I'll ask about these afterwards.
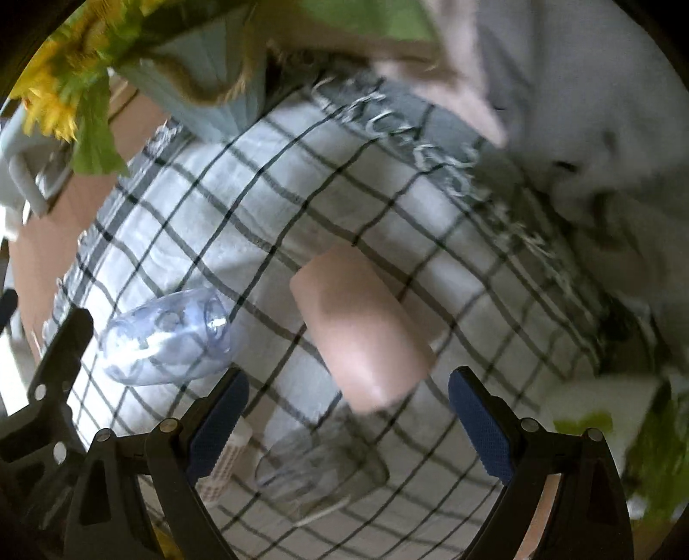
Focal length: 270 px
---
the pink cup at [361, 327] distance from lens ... 18 cm
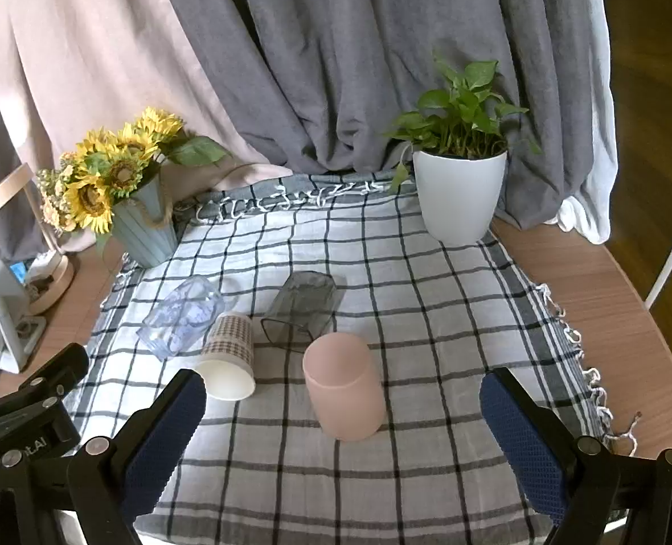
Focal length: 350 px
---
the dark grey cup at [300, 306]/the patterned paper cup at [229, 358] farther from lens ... the dark grey cup
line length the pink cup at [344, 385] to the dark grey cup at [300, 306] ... 21 cm
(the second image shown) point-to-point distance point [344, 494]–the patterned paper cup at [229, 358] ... 18 cm
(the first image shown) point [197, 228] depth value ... 22 cm
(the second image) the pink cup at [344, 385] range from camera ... 26 cm
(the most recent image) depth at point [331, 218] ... 61 cm
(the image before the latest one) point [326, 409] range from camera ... 22 cm
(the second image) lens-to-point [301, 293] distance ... 48 cm
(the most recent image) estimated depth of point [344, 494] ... 28 cm
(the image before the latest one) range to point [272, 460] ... 21 cm
